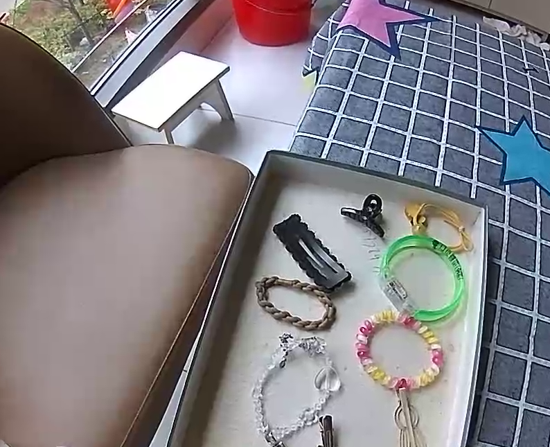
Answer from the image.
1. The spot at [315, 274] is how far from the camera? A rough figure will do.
354 mm.
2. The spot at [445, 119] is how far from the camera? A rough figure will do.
472 mm.
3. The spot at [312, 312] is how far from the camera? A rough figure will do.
346 mm.
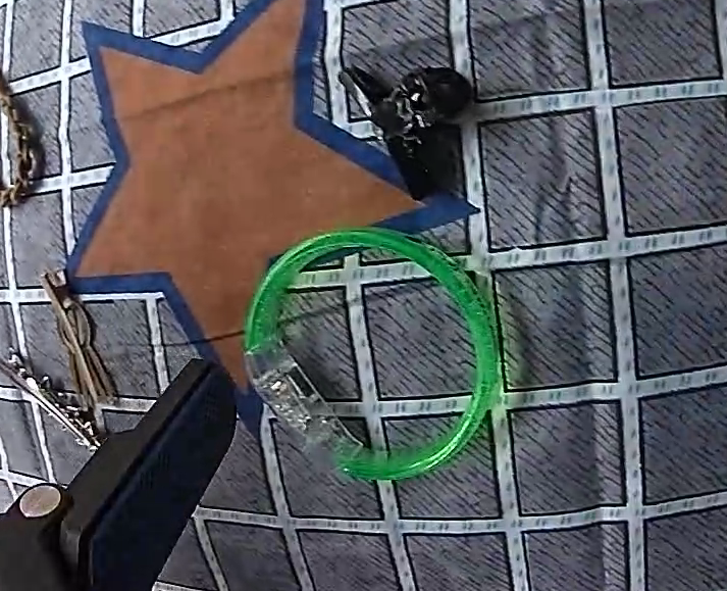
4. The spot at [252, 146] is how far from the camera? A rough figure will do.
197 mm.
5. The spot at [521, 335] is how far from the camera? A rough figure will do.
179 mm.
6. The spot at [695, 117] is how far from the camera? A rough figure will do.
152 mm.
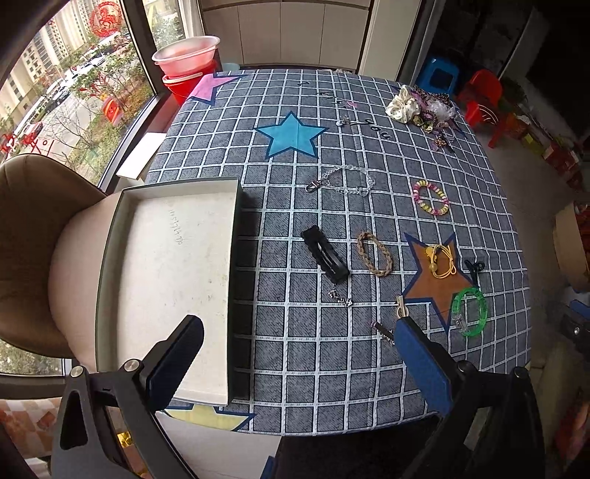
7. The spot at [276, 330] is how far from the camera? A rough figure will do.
265 mm.
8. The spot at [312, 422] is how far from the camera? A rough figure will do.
226 mm.
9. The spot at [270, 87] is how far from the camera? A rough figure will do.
429 mm.
